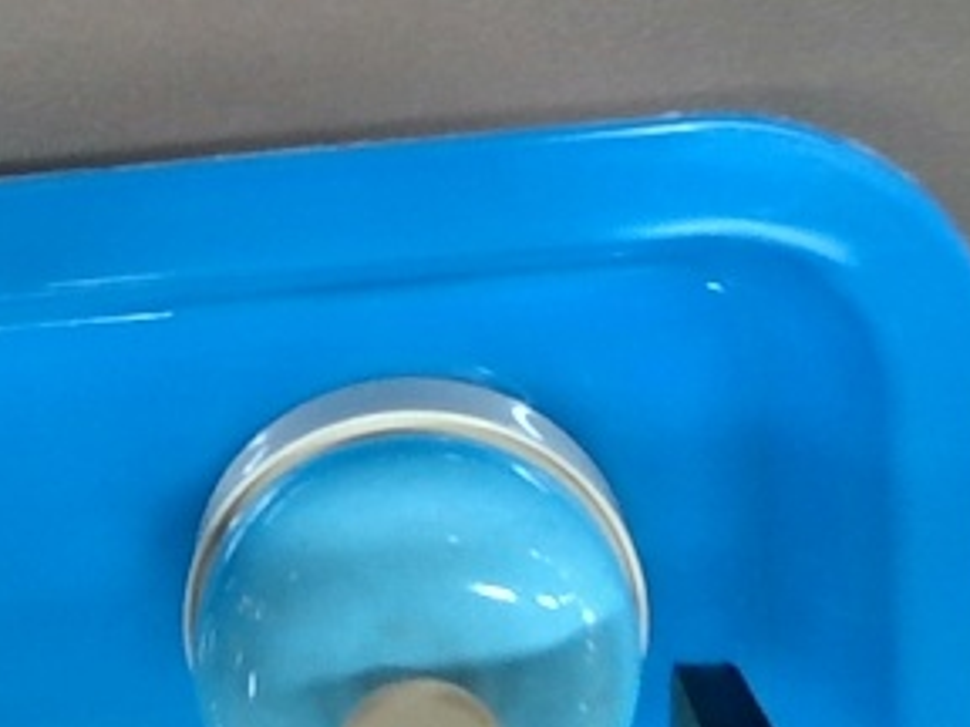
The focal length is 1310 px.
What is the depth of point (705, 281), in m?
0.177
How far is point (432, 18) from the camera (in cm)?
17.6
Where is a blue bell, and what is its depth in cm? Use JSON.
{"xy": [419, 624], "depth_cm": 15.3}
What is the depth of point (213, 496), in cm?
18.2
